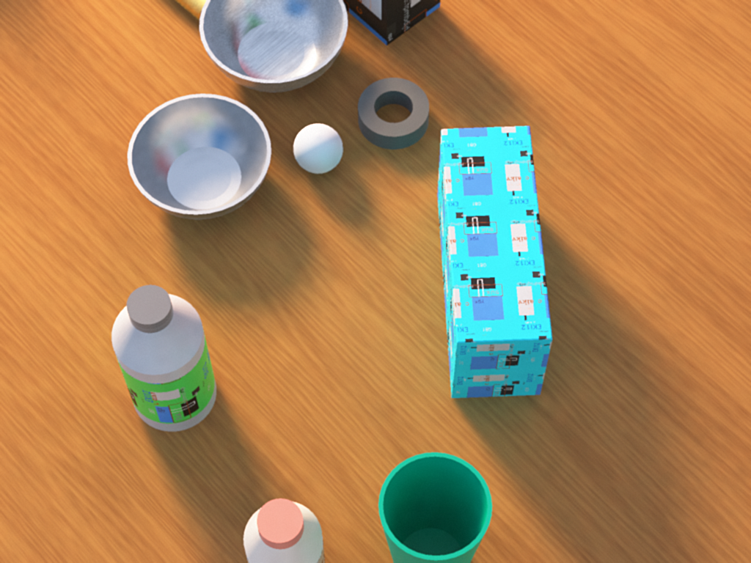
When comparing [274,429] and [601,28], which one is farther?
[601,28]

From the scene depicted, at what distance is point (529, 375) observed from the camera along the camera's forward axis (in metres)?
1.121

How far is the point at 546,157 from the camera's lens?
4.113 ft

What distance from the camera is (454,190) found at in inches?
44.35

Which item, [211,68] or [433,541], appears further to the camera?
[211,68]

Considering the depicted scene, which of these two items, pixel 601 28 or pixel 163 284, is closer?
pixel 163 284

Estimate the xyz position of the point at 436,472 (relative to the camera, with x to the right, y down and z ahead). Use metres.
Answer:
(0.041, 0.128, 1.027)

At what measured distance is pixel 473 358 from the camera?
42.95 inches

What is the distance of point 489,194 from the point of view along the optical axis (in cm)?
112.4

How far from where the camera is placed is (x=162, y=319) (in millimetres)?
1023

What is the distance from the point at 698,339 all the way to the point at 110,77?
53.3cm

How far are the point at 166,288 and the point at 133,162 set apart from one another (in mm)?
104

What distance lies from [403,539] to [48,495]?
262 millimetres

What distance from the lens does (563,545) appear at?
1097 millimetres

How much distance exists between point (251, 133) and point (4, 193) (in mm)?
207

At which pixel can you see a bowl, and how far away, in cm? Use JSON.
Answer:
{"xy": [199, 156], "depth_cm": 125.1}

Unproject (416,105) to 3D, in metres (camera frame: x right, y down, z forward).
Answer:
(0.033, -0.144, 1.256)

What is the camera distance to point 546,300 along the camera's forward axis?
3.552 ft
